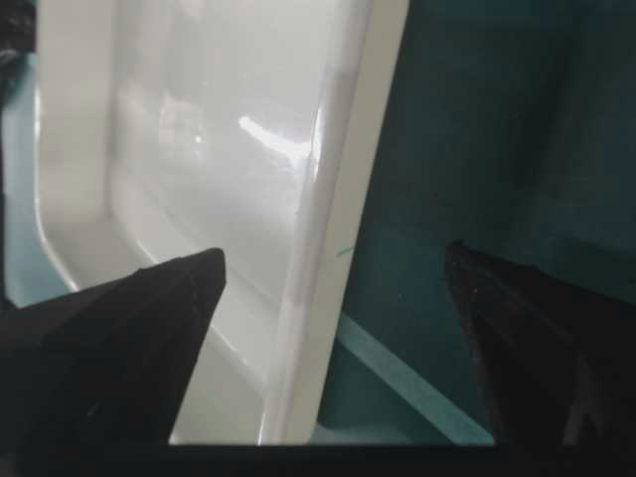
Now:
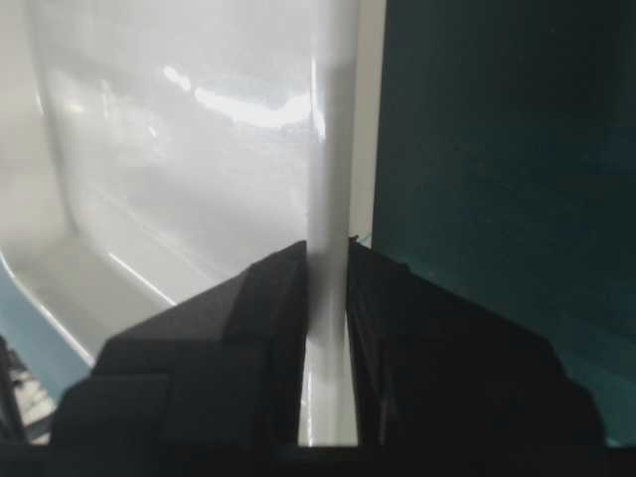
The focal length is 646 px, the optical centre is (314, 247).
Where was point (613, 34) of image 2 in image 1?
[542, 123]
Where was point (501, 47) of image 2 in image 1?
[466, 119]
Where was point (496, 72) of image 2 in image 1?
[460, 138]
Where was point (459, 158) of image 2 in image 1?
[425, 201]
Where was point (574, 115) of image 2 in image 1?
[509, 180]
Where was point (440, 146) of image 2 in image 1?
[412, 189]
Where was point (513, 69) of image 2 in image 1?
[472, 137]
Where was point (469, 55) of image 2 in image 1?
[443, 121]
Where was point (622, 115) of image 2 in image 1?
[541, 185]
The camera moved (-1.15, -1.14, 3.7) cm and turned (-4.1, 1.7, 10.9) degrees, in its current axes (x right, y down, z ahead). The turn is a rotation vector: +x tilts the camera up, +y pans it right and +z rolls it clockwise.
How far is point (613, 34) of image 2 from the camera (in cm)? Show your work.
Same point in image 1: (542, 123)
Lens distortion: small
Without the rotation = (542, 123) rotated by (4.1, -1.7, -10.9) degrees = (493, 36)
Disparity in x = 493 − 613 = -120 px
Pixels from centre = 493 − 314 = 179 px
Depth = (focal length × move right − pixels from centre × move ahead) / disparity = (646 × (-1.15) − 179 × 3.7) / (-120) = (-742.9 − 662.3) / (-120) = -1405.2 / (-120) = 11.7 cm
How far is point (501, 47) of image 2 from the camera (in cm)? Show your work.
Same point in image 1: (466, 119)
Lens distortion: small
Without the rotation = (466, 119) rotated by (4.1, -1.7, -10.9) degrees = (417, 46)
Disparity in x = 417 − 501 = -84 px
Pixels from centre = 417 − 314 = 103 px
Depth = (focal length × move right − pixels from centre × move ahead) / disparity = (646 × (-1.15) − 103 × 3.7) / (-84) = (-742.9 − 381.1) / (-84) = -1124 / (-84) = 13.4 cm
